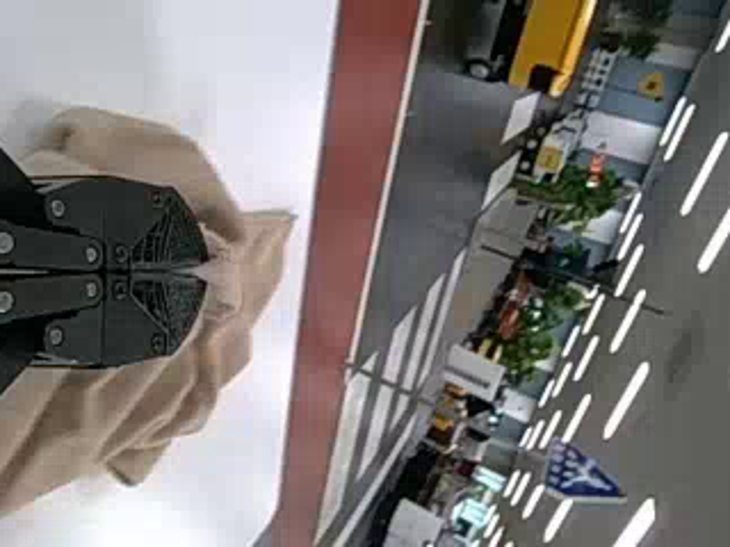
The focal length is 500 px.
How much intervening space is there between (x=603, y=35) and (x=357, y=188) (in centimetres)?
1291.3

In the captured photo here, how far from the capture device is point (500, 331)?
10.856 m

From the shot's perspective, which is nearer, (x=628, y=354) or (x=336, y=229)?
(x=336, y=229)

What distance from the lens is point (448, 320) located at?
23.908ft

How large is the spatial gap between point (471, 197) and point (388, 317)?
212.4cm

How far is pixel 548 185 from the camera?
841.4 centimetres

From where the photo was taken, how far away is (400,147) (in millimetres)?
3225

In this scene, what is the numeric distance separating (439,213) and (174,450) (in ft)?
14.237

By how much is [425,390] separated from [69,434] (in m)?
7.650

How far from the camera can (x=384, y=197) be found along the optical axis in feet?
10.714

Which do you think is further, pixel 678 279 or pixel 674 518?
pixel 678 279

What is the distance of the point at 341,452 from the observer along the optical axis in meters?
4.637

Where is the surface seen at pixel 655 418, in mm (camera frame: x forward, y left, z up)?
(5196, -3108, -1549)

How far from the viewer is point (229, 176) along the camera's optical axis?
1.532 feet

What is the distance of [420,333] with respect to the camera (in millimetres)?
5841

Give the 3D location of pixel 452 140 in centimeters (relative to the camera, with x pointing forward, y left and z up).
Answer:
(426.4, -76.3, 115.7)

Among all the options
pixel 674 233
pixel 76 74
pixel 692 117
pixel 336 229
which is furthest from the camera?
pixel 692 117

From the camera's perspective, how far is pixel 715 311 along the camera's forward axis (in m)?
4.750

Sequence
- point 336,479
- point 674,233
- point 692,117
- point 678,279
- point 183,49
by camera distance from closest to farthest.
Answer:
point 183,49
point 336,479
point 678,279
point 674,233
point 692,117

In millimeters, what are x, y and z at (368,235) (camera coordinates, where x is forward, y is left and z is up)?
(3261, -25, 248)

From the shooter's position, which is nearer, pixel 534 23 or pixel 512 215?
pixel 534 23

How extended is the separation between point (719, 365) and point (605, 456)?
9.240 ft

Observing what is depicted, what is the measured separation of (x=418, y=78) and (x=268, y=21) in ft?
9.314
